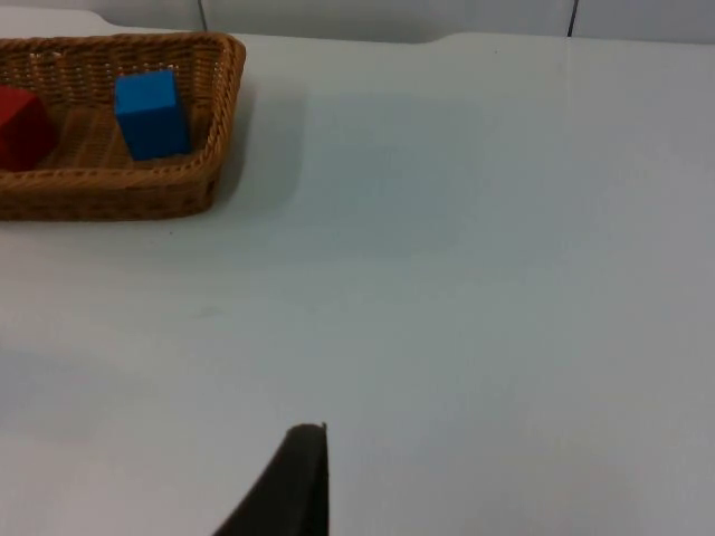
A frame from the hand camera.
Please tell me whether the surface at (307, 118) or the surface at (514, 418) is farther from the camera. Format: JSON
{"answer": "surface at (307, 118)"}

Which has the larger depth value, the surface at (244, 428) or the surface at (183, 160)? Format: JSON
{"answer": "surface at (183, 160)"}

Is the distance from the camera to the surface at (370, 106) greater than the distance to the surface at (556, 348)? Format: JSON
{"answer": true}

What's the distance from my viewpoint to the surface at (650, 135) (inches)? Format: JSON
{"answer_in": 23.7}

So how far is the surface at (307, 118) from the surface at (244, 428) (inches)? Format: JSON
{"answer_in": 12.7}

